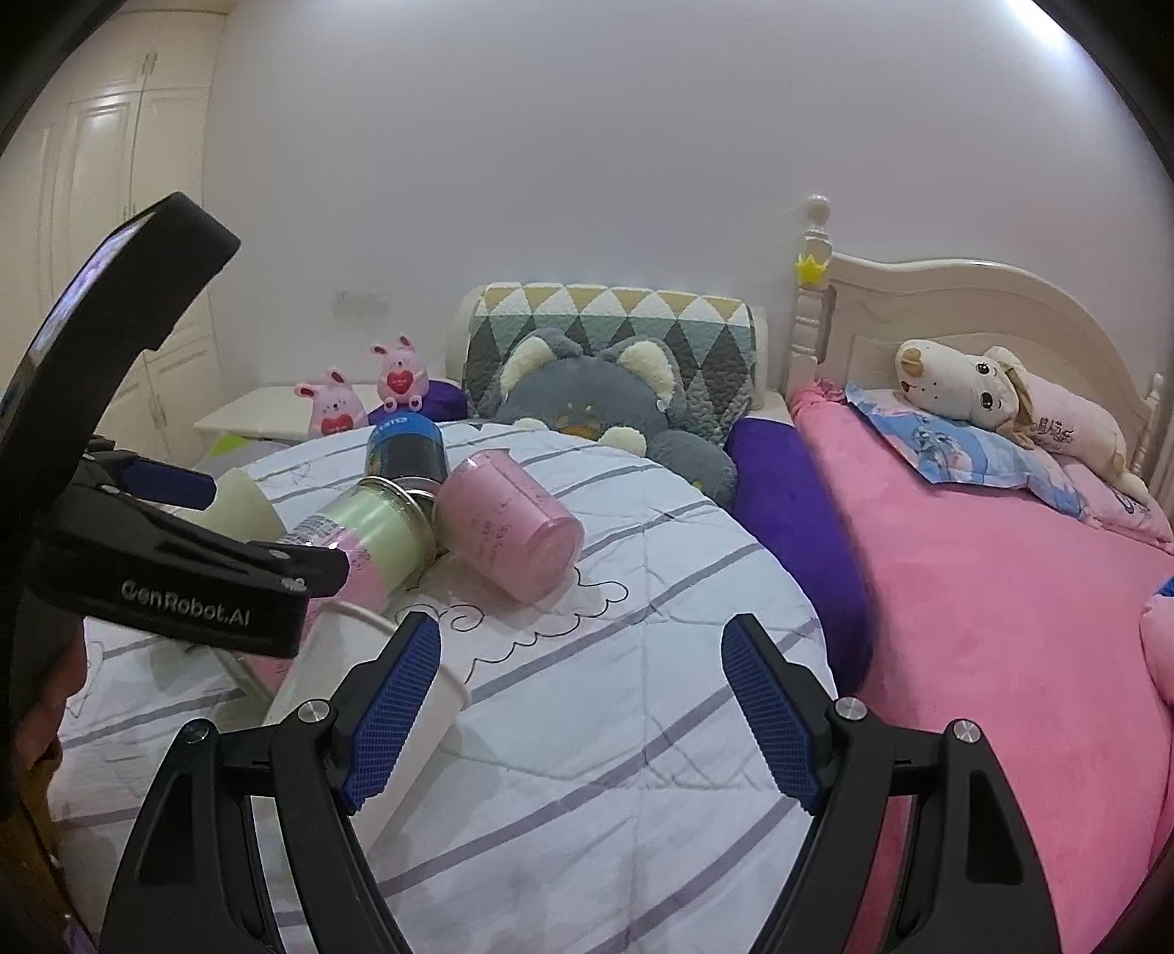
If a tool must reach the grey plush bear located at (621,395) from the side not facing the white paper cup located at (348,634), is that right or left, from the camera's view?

right

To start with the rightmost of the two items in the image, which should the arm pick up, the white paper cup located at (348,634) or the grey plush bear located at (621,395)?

the grey plush bear

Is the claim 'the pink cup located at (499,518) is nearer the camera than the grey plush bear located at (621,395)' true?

yes

